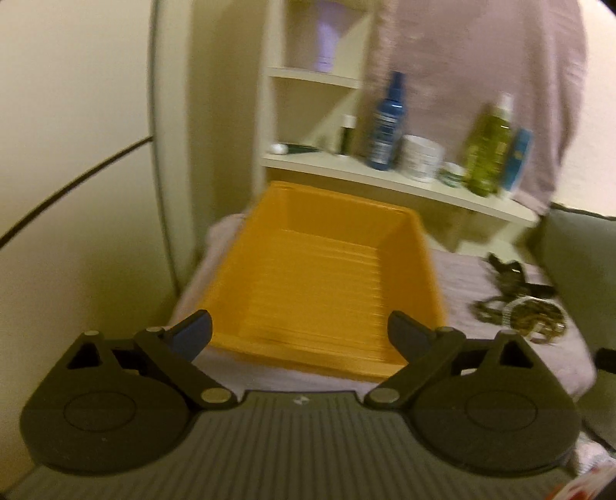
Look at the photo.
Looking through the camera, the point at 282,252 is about 383 millimetres away.
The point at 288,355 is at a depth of 201 millimetres.
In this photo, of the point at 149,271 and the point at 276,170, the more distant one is the point at 149,271.
